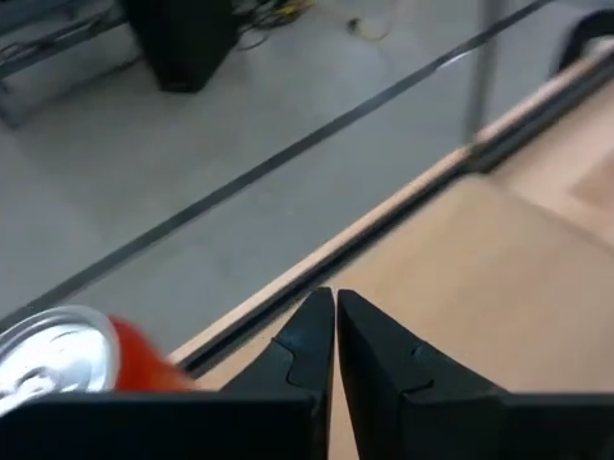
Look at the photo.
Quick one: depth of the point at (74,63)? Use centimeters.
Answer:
about 262 centimetres
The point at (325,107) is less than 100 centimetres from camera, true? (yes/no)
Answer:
no
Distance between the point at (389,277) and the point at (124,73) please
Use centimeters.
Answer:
about 269 centimetres
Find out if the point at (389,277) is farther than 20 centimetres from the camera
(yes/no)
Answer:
yes
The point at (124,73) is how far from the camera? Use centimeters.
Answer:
about 249 centimetres
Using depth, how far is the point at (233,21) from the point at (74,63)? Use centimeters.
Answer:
about 109 centimetres
